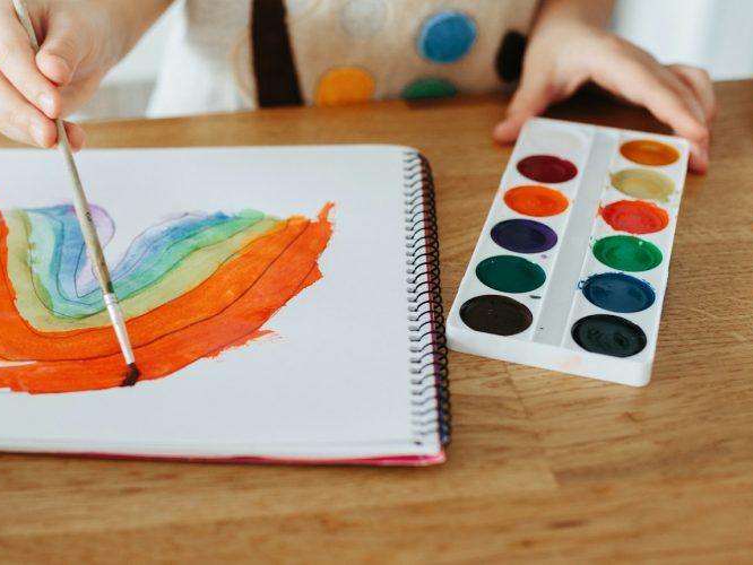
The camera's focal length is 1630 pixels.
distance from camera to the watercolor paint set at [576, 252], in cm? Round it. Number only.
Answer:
70
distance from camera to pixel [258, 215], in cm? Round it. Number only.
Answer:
74
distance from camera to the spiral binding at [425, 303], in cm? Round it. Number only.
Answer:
67
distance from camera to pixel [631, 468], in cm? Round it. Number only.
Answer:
60
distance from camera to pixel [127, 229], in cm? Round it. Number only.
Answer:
73
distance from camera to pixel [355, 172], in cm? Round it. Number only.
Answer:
77
